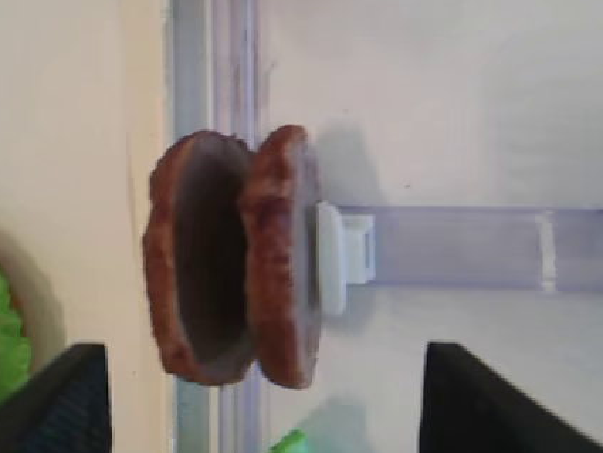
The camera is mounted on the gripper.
In this image, the depth of point 75,43 is roughly 29.9 cm.
The photo places point 335,137 at a depth of 28.9 cm.
Relative to the camera, point 200,409 sits at a depth of 30.2 cm.
